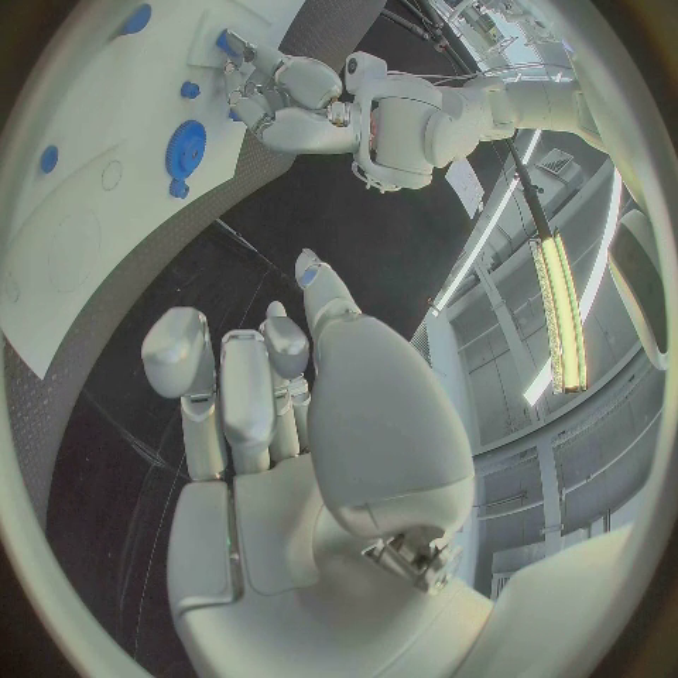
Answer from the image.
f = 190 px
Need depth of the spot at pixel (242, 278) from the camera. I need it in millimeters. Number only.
832
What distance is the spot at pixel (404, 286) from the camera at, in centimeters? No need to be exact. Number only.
110
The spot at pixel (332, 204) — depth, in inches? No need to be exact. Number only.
35
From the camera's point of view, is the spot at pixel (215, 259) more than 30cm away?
Yep
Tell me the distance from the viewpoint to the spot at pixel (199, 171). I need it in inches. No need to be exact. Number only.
8
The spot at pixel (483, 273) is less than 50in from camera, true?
Nope
